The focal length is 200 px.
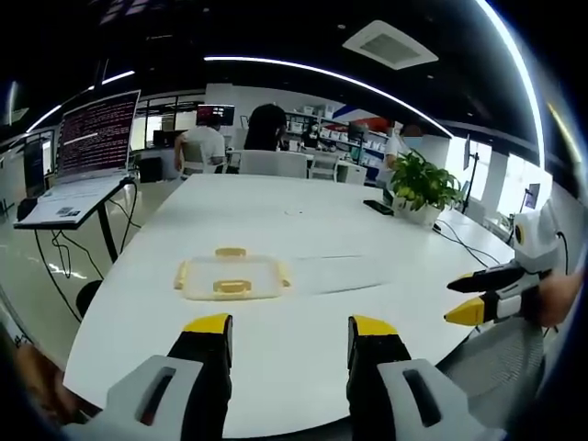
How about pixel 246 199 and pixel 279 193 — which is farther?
pixel 279 193

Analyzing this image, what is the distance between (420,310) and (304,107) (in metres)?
6.027

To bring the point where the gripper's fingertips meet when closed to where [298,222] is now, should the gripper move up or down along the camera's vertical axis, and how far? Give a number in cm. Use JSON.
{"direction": "up", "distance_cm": 6.5}

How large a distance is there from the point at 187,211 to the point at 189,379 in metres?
0.602

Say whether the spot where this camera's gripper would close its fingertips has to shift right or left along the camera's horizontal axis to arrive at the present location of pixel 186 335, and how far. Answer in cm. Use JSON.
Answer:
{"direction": "left", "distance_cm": 4.7}

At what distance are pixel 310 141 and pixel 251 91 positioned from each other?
232.6cm

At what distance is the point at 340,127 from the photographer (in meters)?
5.199

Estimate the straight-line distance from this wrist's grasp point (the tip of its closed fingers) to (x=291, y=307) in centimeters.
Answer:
18.6

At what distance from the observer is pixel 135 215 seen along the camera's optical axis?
7.033 feet

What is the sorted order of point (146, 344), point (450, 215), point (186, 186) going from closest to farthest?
1. point (146, 344)
2. point (186, 186)
3. point (450, 215)

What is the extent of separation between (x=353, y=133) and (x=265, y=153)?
4.129 meters

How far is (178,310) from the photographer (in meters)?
0.243

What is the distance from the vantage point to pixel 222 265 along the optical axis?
0.359 metres

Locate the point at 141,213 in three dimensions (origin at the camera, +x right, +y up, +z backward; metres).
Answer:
(-2.167, 0.206, -2.211)

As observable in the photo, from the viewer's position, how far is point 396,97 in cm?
389.1

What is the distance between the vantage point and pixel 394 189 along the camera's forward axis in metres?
0.903

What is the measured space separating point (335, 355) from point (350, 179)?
3.613 m

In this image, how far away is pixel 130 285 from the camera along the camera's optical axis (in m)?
0.250

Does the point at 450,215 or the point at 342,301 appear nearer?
the point at 342,301

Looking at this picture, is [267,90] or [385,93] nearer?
[385,93]

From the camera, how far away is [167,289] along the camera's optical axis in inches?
10.69

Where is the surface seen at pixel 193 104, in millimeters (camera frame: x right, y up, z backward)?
(-2813, 3546, -4239)

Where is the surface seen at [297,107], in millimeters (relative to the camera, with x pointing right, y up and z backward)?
(175, 3560, -5004)

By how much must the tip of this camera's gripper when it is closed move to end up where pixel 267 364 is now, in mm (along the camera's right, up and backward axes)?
(-27, -119, -73)

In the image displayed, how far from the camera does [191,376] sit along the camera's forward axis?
1.79 inches

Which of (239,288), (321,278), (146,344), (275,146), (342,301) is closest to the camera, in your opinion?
(146,344)

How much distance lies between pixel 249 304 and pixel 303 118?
18.908ft
